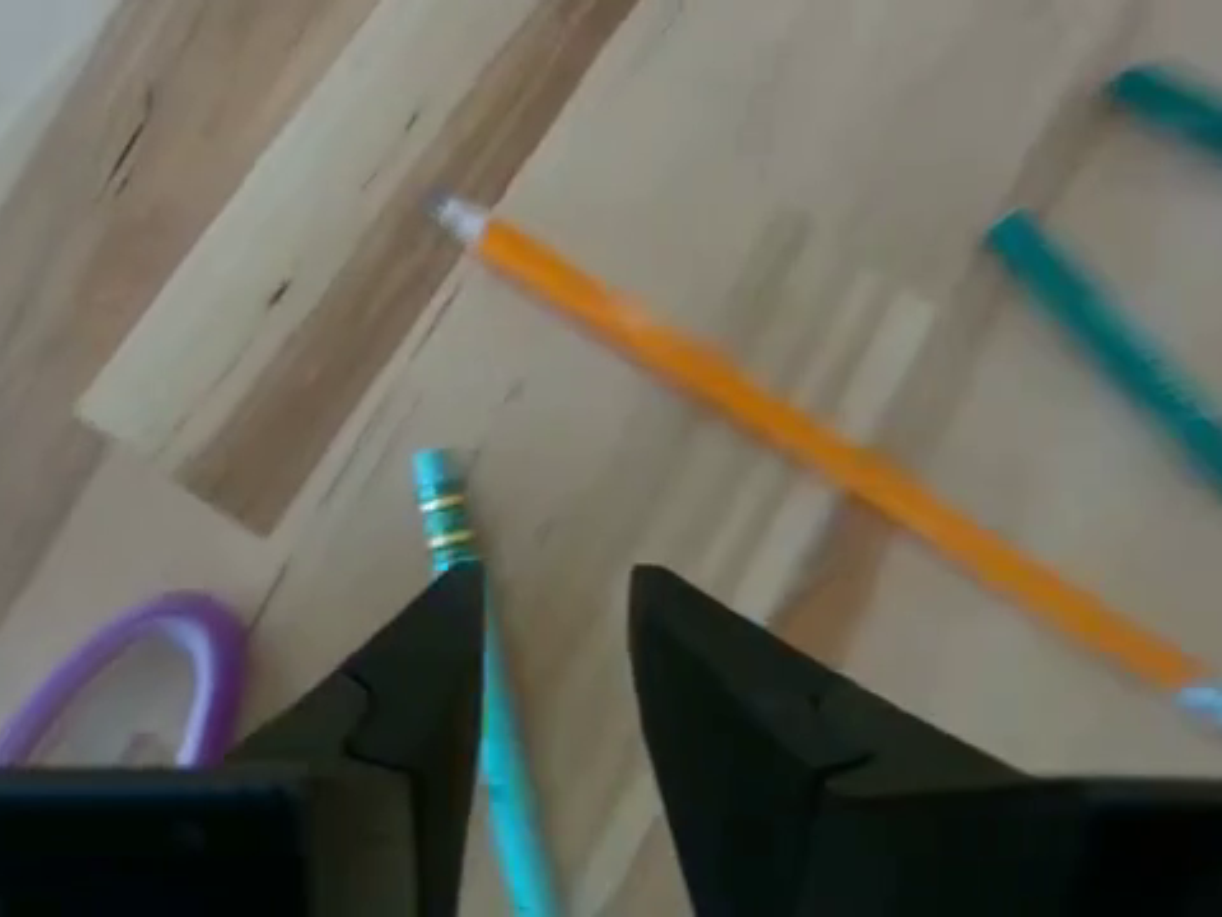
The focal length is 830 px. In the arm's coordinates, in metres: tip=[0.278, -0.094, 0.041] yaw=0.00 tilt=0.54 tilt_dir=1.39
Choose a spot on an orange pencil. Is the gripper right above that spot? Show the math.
Orange pencil: pixel (678, 357)
Going straight down, the gripper lands at: (525, 613)
Offset right in the picture ≈ 0.030 m
Offset up in the picture ≈ 0.049 m
Picture right, in the arm's axes = (cos(yaw), sin(yaw)) = (cos(0.00), sin(0.00)) = (1.000, 0.000)
Picture up, in the arm's axes = (-sin(yaw), cos(yaw)) = (0.000, 1.000)
Move = offset right × picture right + offset up × picture up = 0.030 × (1.000, 0.000) + 0.049 × (0.000, 1.000) = (0.030, 0.049) m
Target = tip + move = (0.278, -0.094) + (0.030, 0.049) = (0.308, -0.045) m
Distance to move = √(0.030² + 0.049²) = 0.057 m
Lined up (within 0.02 m)? 0.057 ≥ 0.02, so no
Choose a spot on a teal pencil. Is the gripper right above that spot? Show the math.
Teal pencil: pixel (441, 487)
Going straight down, the gripper lands at: (525, 613)
Offset right in the picture ≈ -0.016 m
Offset up in the picture ≈ 0.023 m
Picture right, in the arm's axes = (cos(yaw), sin(yaw)) = (cos(0.00), sin(0.00)) = (1.000, 0.000)
Picture up, in the arm's axes = (-sin(yaw), cos(yaw)) = (0.000, 1.000)
Move = offset right × picture right + offset up × picture up = -0.016 × (1.000, 0.000) + 0.023 × (0.000, 1.000) = (-0.016, 0.023) m
Target = tip + move = (0.278, -0.094) + (-0.016, 0.023) = (0.262, -0.071) m
Distance to move = √((-0.016)² + 0.023²) = 0.028 m
Lined up (within 0.02 m)? 0.028 ≥ 0.02, so no
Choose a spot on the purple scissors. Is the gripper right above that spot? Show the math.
Purple scissors: pixel (179, 615)
Going straight down, the gripper lands at: (525, 613)
Offset right in the picture ≈ -0.063 m
Offset up in the picture ≈ 0.000 m
Picture right, in the arm's axes = (cos(yaw), sin(yaw)) = (cos(0.00), sin(0.00)) = (1.000, 0.000)
Picture up, in the arm's axes = (-sin(yaw), cos(yaw)) = (0.000, 1.000)
Move = offset right × picture right + offset up × picture up = -0.063 × (1.000, 0.000) + 0.000 × (0.000, 1.000) = (-0.063, 0.000) m
Target = tip + move = (0.278, -0.094) + (-0.063, 0.000) = (0.215, -0.094) m
Distance to move = √((-0.063)² + 0.000²) = 0.063 m
Lined up (within 0.02 m)? 0.063 ≥ 0.02, so no
